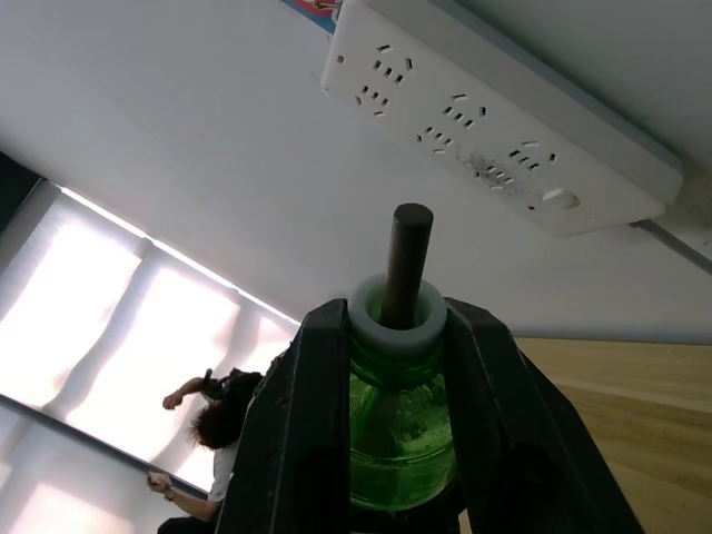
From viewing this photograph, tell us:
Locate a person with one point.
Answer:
(217, 439)

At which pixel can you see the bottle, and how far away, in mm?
[401,428], 97 mm

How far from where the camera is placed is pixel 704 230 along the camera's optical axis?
240 mm

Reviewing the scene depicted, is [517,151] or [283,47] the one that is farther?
[283,47]

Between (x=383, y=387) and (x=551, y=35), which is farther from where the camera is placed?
(x=551, y=35)

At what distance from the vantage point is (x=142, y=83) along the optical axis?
17.72 inches

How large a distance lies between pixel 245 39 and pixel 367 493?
29.1cm

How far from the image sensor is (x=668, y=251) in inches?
10.59

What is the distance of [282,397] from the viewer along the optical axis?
67mm

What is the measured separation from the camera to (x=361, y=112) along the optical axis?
0.810ft

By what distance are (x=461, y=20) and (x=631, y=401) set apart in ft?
1.099

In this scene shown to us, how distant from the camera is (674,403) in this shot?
1.074 feet

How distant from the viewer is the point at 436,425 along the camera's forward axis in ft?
0.316

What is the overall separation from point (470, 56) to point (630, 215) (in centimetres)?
11.4

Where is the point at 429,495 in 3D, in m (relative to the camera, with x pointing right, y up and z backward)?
(0.018, -0.057, -0.108)

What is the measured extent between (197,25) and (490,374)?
332 mm

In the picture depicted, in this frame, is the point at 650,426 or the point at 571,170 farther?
the point at 650,426

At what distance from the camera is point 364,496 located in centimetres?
10.5

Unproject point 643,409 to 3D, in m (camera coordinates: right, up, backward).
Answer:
(0.231, -0.114, -0.346)
